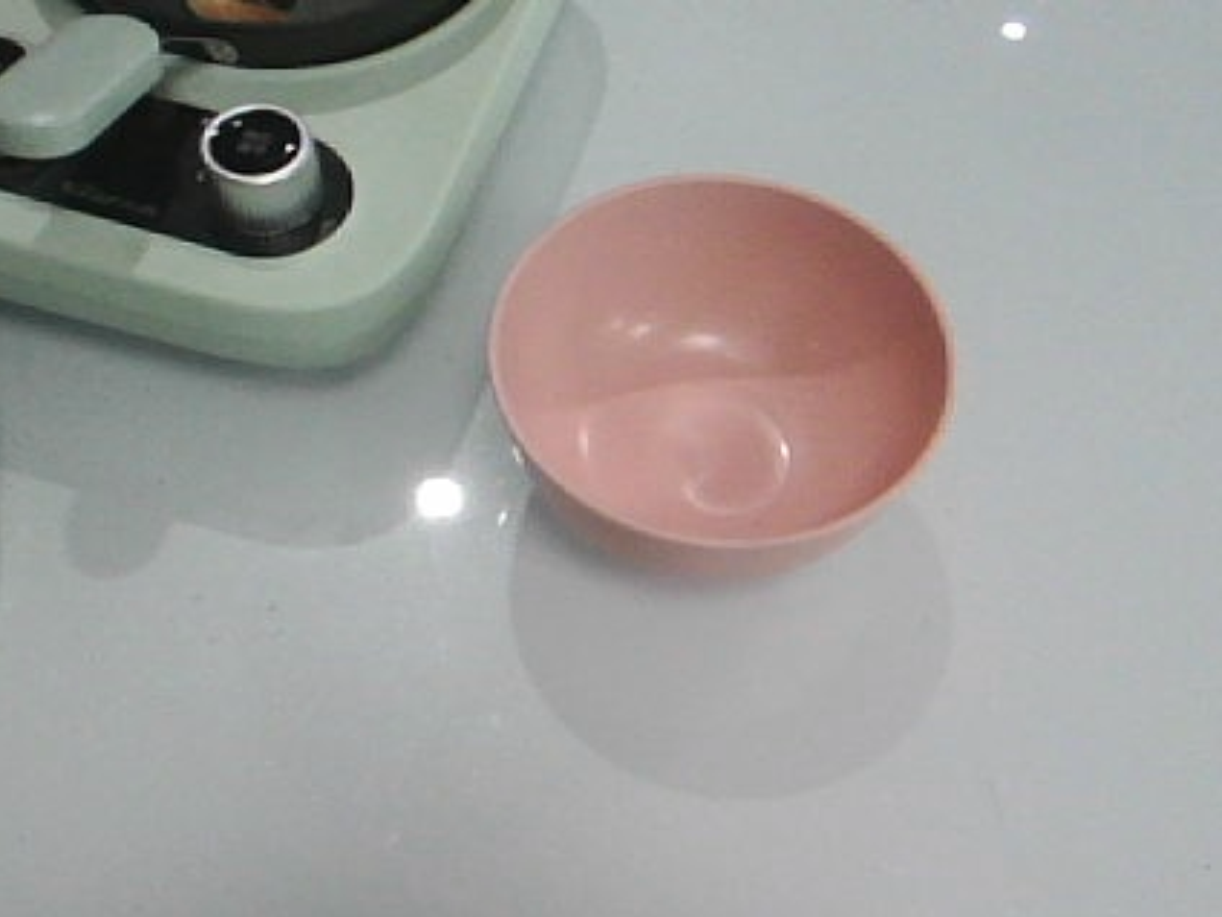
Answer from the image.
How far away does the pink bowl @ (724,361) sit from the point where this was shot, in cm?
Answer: Maybe 44.4 cm.
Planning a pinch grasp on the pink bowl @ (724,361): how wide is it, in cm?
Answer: Around 13.2 cm across.
